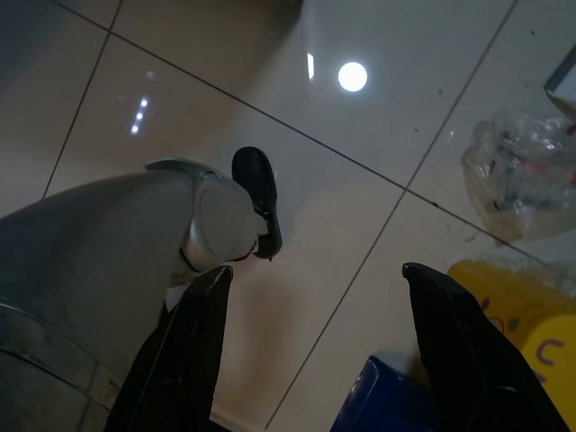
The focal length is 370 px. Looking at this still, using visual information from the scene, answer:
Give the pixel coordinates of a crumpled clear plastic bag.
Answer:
(521,171)

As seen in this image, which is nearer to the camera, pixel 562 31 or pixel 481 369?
pixel 481 369

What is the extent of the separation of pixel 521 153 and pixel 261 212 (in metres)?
0.42

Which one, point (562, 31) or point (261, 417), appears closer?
point (562, 31)

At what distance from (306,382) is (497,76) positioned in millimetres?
621

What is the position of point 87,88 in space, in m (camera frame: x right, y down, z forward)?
(-0.357, -0.214, 0.647)

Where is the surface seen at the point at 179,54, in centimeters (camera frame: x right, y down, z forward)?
(-18.4, -26.0, 61.3)

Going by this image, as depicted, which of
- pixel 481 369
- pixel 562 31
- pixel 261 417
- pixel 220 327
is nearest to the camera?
pixel 481 369

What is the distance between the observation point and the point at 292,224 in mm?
644

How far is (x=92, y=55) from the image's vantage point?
634 millimetres

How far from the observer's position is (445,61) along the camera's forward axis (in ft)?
1.90

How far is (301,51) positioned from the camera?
1.942ft

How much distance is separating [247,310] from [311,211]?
22.0 centimetres

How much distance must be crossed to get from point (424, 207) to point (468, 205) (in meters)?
0.07

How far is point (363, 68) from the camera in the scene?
59.1cm

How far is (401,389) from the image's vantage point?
0.63 m

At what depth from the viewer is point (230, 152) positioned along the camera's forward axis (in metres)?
0.63

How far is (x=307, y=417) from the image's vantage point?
2.287 ft
